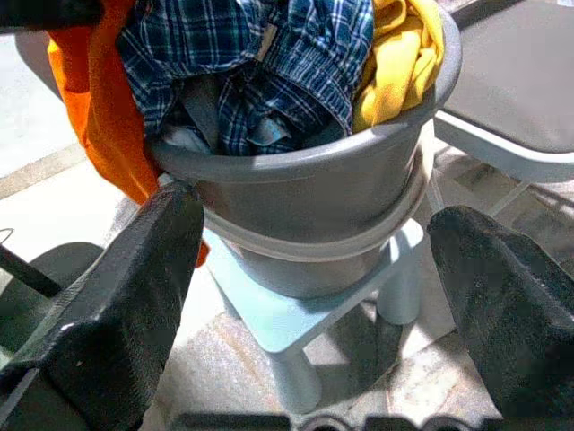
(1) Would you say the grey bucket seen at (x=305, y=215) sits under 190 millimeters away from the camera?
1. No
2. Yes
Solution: 1
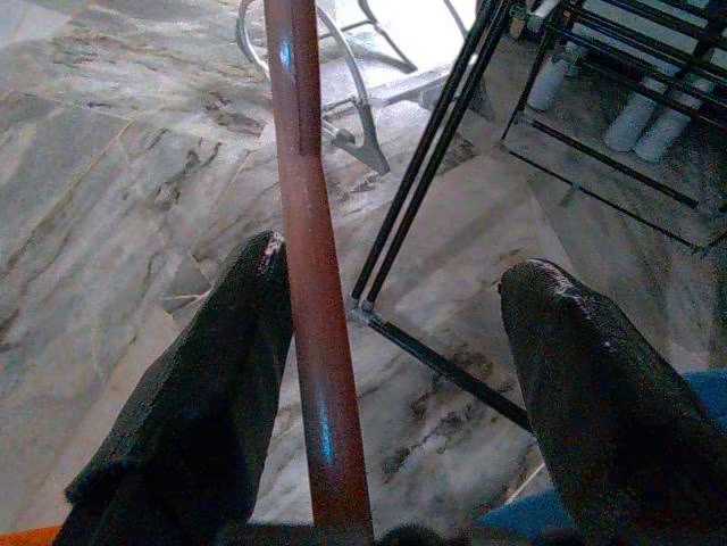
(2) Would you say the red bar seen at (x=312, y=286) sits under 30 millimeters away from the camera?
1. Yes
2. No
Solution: 2
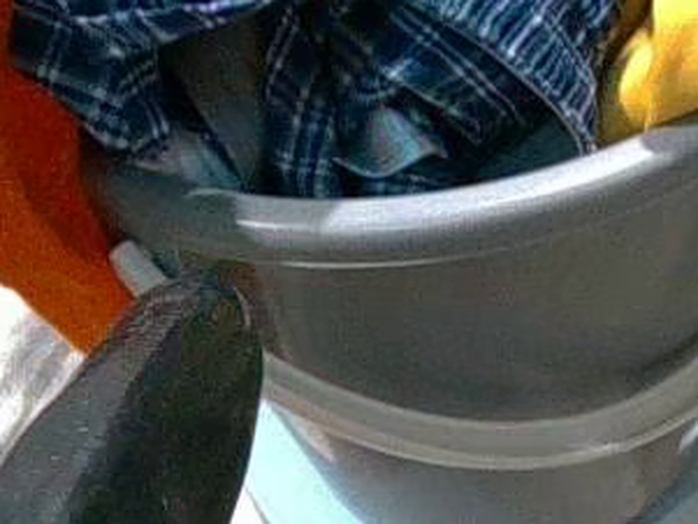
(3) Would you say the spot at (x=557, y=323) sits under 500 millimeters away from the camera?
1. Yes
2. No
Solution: 1
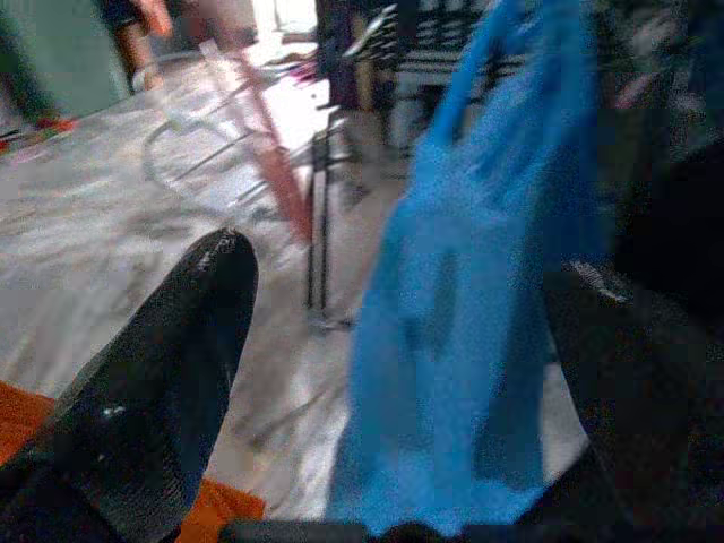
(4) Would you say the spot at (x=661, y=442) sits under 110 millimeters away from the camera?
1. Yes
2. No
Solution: 1
